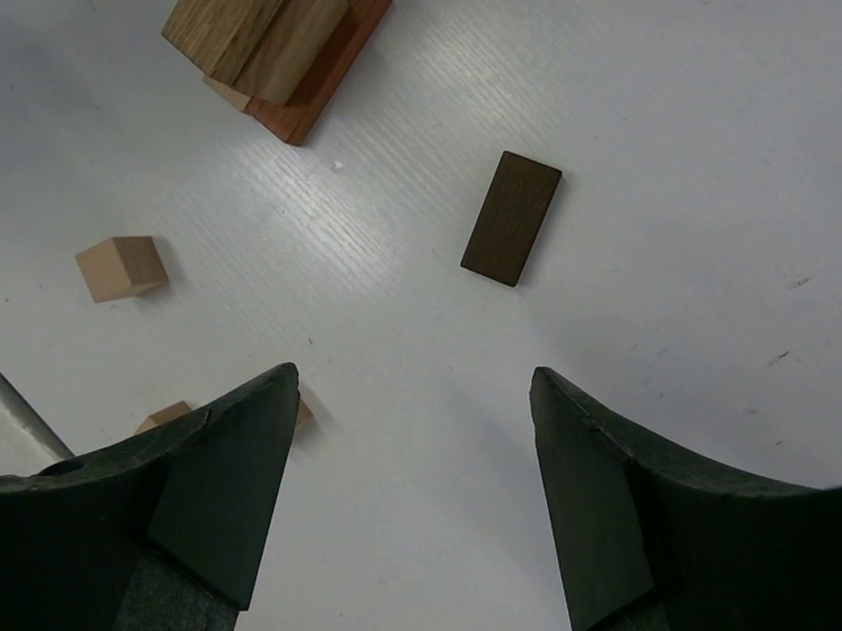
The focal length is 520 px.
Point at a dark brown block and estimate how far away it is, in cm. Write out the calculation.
Location: (524, 184)
Endpoints: (487, 277), (534, 161)
Span in pixels = √((534 - 487)² + (277 - 161)²) = 125 px
True span ≈ 5.9 cm
Depth = focal length × true span / span in pixels = 520 × 5.9 / 125 = 24.5 cm
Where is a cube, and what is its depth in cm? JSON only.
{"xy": [121, 268], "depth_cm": 28.8}
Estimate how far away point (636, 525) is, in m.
0.071
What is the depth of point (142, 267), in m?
0.300
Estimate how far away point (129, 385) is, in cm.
33.7
